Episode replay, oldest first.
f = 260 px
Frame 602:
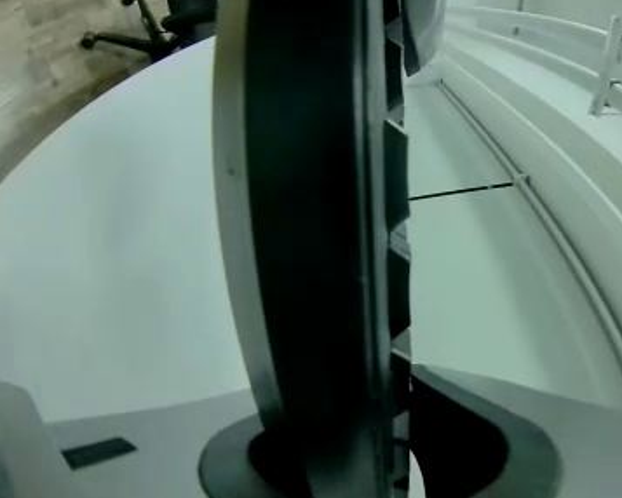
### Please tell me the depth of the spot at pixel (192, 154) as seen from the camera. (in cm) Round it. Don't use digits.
forty-five centimetres

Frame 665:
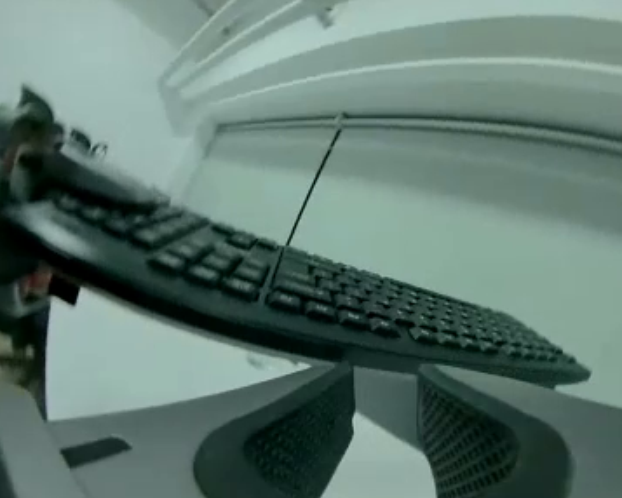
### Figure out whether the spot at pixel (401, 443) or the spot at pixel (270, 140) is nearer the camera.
the spot at pixel (401, 443)

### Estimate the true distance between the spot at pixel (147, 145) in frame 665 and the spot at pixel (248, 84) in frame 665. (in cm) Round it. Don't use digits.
one hundred seventy-one centimetres

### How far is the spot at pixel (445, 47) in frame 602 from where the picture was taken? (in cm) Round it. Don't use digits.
two hundred thirty-five centimetres

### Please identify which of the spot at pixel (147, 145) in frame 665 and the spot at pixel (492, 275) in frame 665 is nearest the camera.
the spot at pixel (492, 275) in frame 665

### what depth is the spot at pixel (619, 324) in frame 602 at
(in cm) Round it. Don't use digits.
fifty-one centimetres

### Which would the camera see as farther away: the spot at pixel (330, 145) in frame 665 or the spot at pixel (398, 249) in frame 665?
the spot at pixel (330, 145) in frame 665

